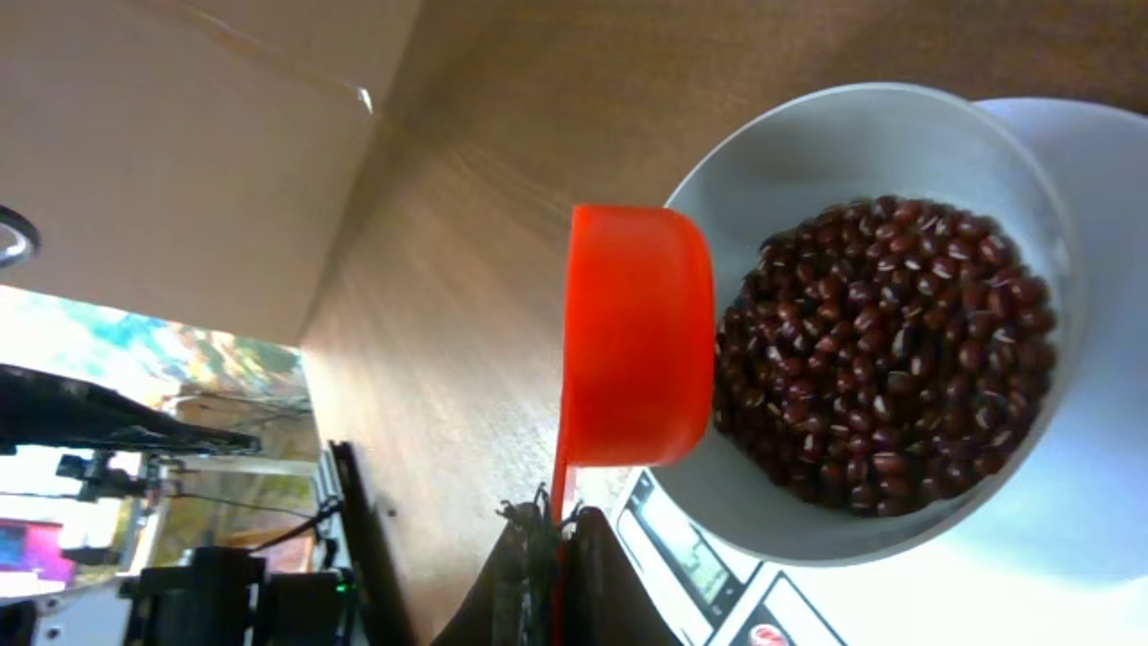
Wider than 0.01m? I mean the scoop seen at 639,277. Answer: yes
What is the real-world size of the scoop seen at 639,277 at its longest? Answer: From one end to the other, the scoop seen at 639,277 is roughly 0.050m.
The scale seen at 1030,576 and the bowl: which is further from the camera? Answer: For the scale seen at 1030,576 versus the bowl, the deeper object is the bowl.
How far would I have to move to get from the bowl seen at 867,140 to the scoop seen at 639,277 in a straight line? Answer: The 3D distance between the bowl seen at 867,140 and the scoop seen at 639,277 comes to 0.095m.
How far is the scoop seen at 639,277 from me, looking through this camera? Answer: Seen from the camera, the scoop seen at 639,277 lies at a depth of 0.105m.
